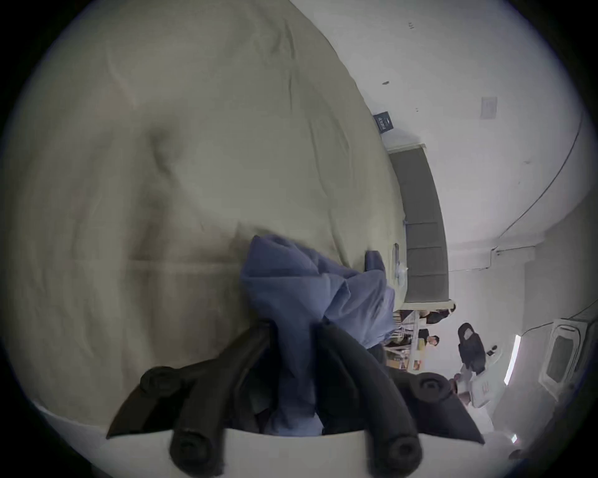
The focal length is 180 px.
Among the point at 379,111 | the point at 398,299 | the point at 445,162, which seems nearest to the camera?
the point at 398,299

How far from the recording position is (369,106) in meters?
0.884

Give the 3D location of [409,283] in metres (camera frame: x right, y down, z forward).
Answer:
(0.651, 0.256, 0.899)

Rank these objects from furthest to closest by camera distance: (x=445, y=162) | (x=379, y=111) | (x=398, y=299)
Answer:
(x=445, y=162), (x=379, y=111), (x=398, y=299)

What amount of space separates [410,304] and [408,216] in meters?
0.548

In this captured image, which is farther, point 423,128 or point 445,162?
point 445,162

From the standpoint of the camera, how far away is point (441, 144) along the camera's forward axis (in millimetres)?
1010

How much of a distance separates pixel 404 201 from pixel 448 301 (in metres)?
0.694

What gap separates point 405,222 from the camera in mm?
976

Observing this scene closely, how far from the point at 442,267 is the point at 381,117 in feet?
3.488

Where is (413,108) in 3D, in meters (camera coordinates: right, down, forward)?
(0.769, -0.887, 0.805)

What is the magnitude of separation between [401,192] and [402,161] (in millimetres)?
285

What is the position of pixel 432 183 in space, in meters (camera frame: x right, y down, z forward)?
(0.905, -0.384, 0.948)

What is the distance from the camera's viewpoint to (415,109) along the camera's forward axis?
31.76 inches

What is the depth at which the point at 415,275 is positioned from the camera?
890mm

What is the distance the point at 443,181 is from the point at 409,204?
104.7 cm

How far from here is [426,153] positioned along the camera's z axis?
1.166m

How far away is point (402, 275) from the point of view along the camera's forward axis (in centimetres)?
80.4

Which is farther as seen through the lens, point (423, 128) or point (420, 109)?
point (423, 128)

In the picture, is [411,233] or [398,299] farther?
[411,233]

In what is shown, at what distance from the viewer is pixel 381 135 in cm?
111.0

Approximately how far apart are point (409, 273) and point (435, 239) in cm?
26.9

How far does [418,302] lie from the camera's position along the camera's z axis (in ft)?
2.786
